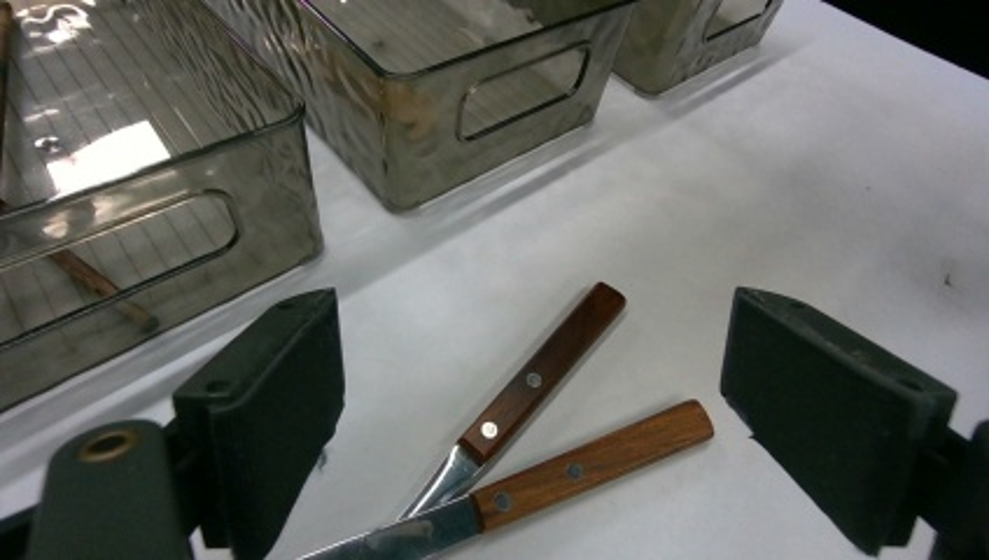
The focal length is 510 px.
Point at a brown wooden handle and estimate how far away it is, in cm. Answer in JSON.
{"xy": [677, 428], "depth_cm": 19.2}
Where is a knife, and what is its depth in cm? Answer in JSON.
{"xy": [421, 535], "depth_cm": 16.2}
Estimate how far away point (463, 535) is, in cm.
16.3
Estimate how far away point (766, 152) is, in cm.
31.8
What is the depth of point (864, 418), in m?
0.067
